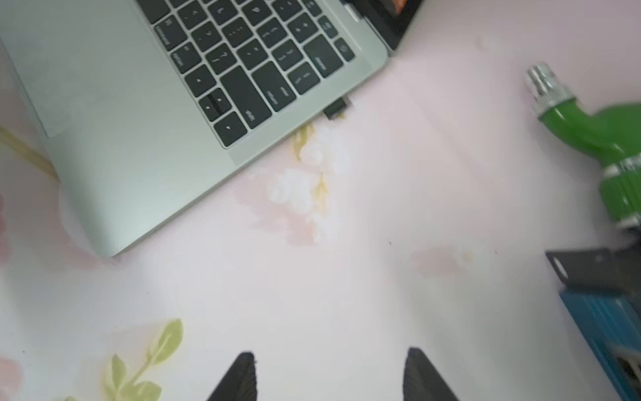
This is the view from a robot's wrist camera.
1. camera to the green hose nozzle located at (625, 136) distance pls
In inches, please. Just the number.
7.0
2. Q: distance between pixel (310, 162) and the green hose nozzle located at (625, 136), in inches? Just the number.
7.0
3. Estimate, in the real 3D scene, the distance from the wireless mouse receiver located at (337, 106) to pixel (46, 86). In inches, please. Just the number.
7.7
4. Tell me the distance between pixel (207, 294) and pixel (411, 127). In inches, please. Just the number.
6.2
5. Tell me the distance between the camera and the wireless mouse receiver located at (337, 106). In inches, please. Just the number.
8.1
